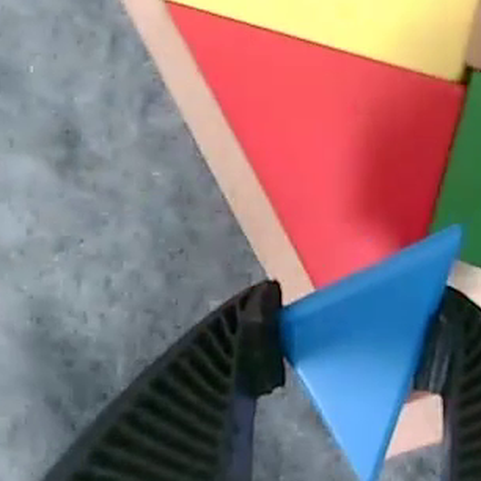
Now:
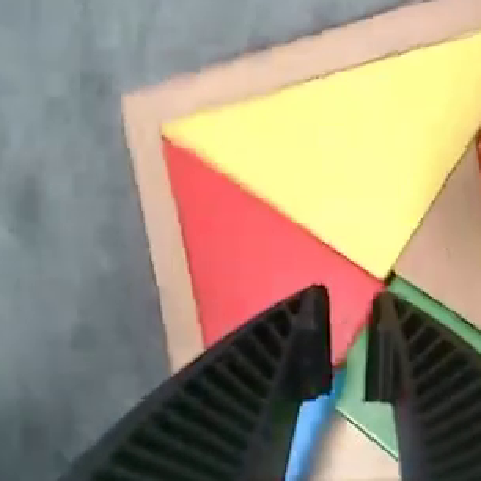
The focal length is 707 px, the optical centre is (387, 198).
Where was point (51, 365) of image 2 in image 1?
[139, 299]
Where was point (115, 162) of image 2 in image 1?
[134, 59]
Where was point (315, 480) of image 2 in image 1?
hidden
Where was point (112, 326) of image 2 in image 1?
[185, 238]
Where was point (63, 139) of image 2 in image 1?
[77, 52]
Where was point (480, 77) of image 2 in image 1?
out of view
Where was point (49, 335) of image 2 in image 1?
[128, 268]
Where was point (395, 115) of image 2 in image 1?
out of view
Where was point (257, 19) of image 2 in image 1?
out of view
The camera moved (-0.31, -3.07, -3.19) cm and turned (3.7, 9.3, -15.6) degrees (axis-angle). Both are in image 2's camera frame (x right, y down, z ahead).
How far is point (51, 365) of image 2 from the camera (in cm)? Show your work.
Same point in image 1: (139, 299)
Lens distortion: small
Without the rotation = (139, 299) rotated by (-3.7, -9.3, 15.6) degrees = (-27, 262)
Disparity in y = 262 - 365 = -103 px
Pixels from centre = 262 - 198 = 64 px
Depth = (focal length × move down - pixels from centre × move ahead) / disparity = (707 × (-3.07) - 64 × (-3.19)) / (-103) = (-2170.49 - (-204.16)) / (-103) = -1966.33 / (-103) = 19.1 cm
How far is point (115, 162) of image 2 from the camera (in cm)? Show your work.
Same point in image 1: (134, 59)
Lens distortion: small
Without the rotation = (134, 59) rotated by (-3.7, -9.3, 15.6) degrees = (46, 15)
Disparity in y = 15 - 162 = -147 px
Pixels from centre = 15 - 198 = -183 px
Depth = (focal length × move down - pixels from centre × move ahead) / disparity = (707 × (-3.07) - (-183) × (-3.19)) / (-147) = (-2170.49 - 583.77) / (-147) = -2754.26 / (-147) = 18.7 cm
